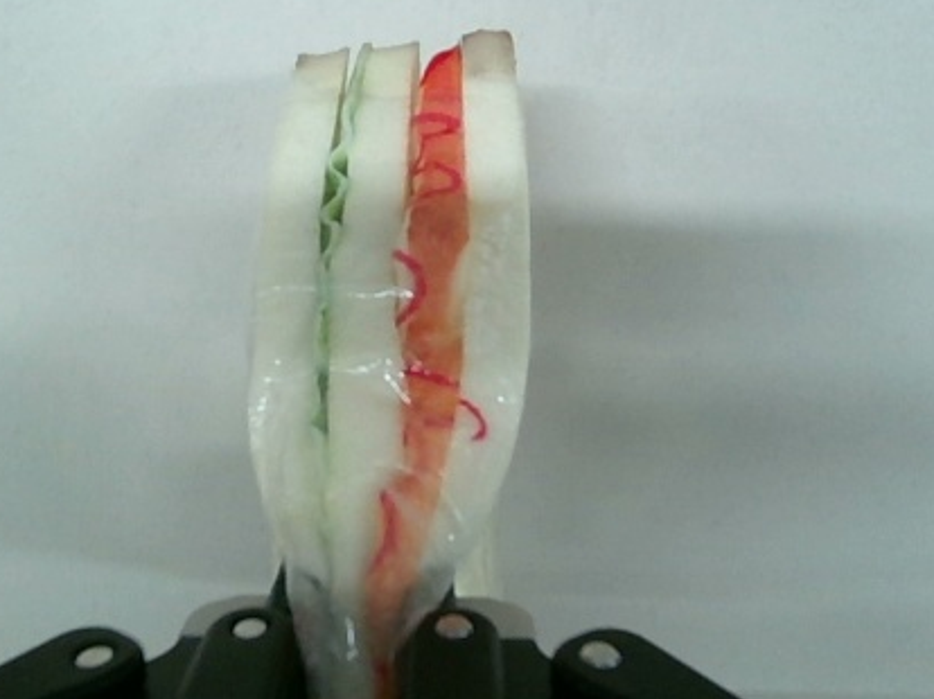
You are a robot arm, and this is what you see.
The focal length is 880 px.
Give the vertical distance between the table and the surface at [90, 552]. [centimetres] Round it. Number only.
0
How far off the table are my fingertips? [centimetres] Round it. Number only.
10
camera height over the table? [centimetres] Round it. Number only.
25
